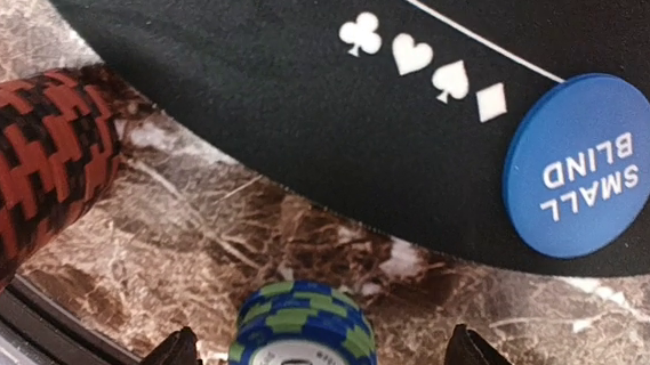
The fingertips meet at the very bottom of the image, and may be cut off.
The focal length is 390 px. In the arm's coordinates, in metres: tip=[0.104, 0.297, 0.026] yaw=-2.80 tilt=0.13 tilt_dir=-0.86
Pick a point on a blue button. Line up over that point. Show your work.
Blue button: pixel (582, 163)
Where the gripper would land: (323, 354)
Error right in the image: about 0.063 m
Error up in the image: about 0.051 m
Image right, in the arm's axes = (cos(yaw), sin(yaw)) = (cos(-2.80), sin(-2.80)) = (-0.942, -0.335)
Image up, in the arm's axes = (-sin(yaw), cos(yaw)) = (0.335, -0.942)
Move = error right * image right + error up * image up = 0.063 * (-0.942, -0.335) + 0.051 * (0.335, -0.942) = (-0.042, -0.069) m
Target = tip + move = (0.104, 0.297) + (-0.042, -0.069) = (0.062, 0.228) m
Length of the move = sqrt((-0.042)^2 + (-0.069)^2) = 0.081 m
Lined up before the move (within 0.02 m)? 0.081 >= 0.02, so no
